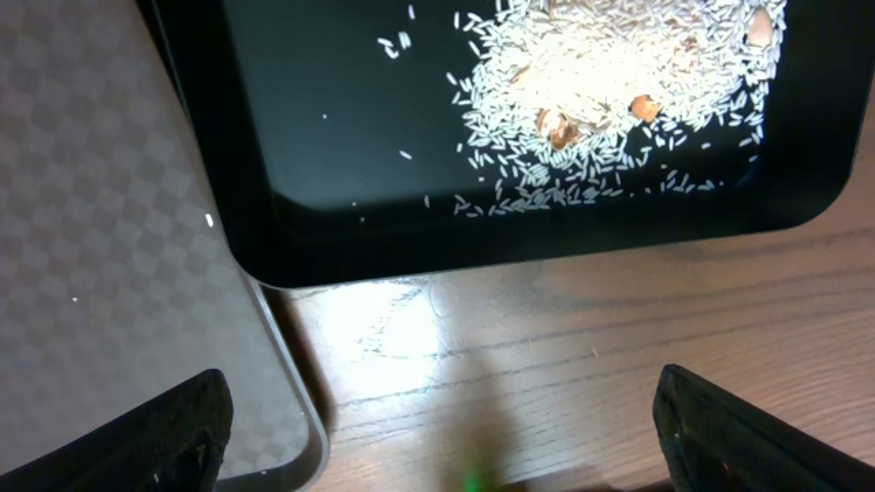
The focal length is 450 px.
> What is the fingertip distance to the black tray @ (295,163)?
Approximately 0.160 m.
